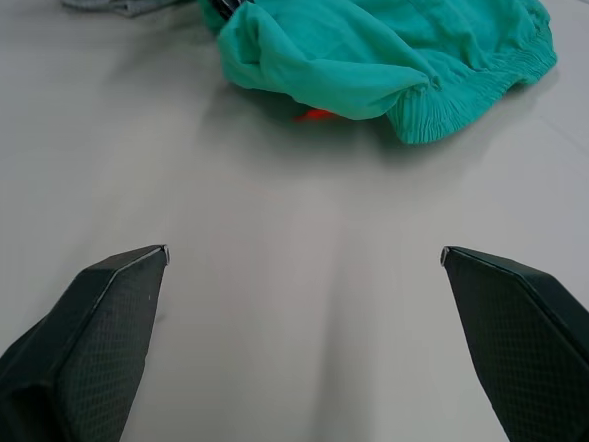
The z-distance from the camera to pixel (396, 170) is 23.0 cm.
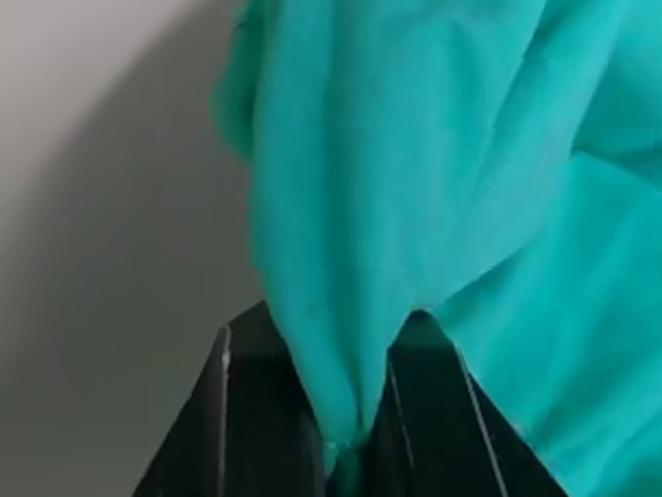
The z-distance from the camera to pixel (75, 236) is 15.1 cm.
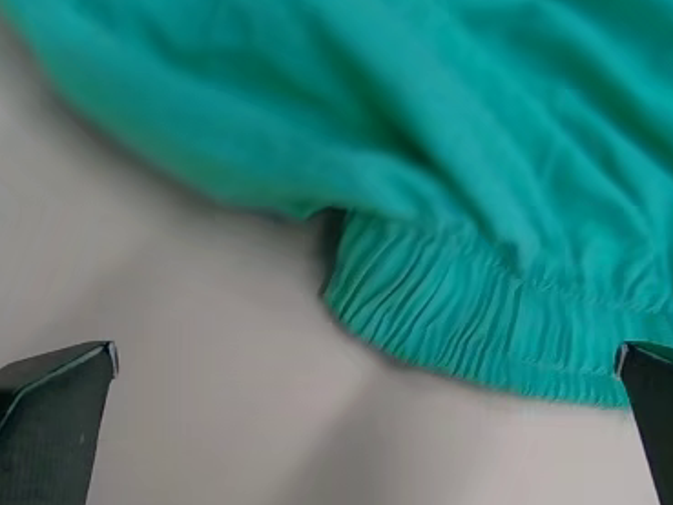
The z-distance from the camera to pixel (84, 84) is 13.3 cm.
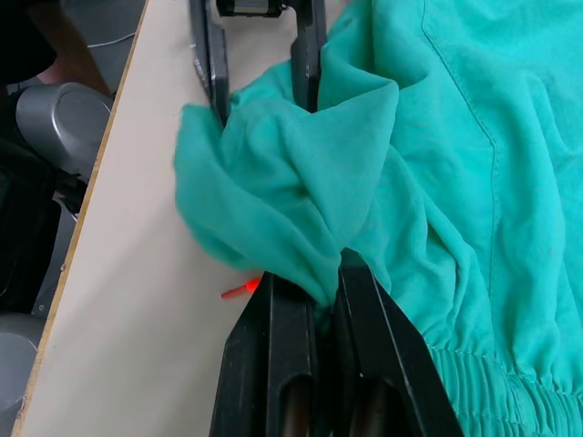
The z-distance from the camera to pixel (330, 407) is 6.5 cm.
